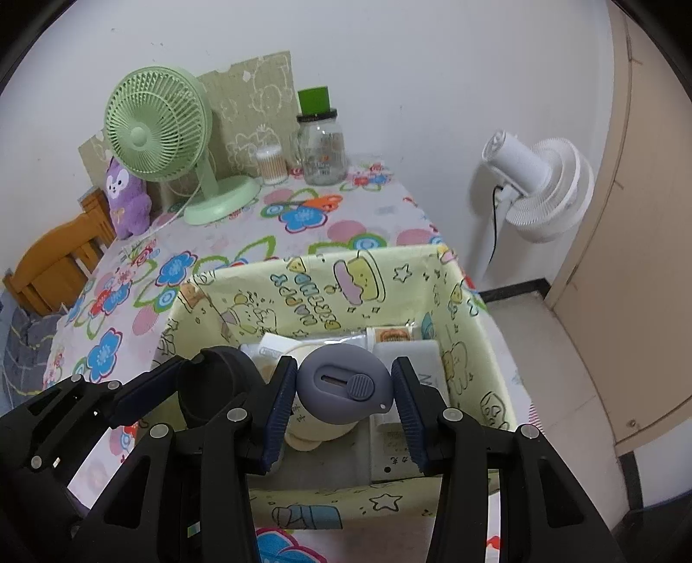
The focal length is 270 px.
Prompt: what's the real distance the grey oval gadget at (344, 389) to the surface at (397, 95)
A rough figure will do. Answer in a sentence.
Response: The real-world distance between the grey oval gadget at (344, 389) and the surface at (397, 95) is approximately 24 in.

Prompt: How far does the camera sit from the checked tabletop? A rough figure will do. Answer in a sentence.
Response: I'd need a view that shows the checked tabletop, and this one doesn't.

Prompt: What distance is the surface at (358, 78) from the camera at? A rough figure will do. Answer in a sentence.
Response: The distance between the camera and the surface at (358, 78) comes out to 17 in.

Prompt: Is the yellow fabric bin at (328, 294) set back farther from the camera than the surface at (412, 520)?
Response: Yes.

